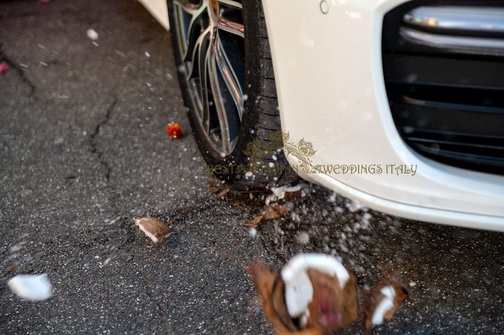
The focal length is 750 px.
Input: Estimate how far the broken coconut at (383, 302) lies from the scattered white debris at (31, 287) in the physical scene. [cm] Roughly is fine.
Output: 50 centimeters
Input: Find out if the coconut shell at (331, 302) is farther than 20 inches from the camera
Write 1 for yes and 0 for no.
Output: 1
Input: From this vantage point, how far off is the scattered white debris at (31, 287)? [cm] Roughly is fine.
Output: 109 centimeters
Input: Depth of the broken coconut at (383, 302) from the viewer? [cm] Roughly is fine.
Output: 102 centimeters
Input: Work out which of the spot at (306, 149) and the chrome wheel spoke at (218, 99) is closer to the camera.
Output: The spot at (306, 149)
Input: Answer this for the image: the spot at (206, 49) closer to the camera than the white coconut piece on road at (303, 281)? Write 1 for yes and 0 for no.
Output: 0
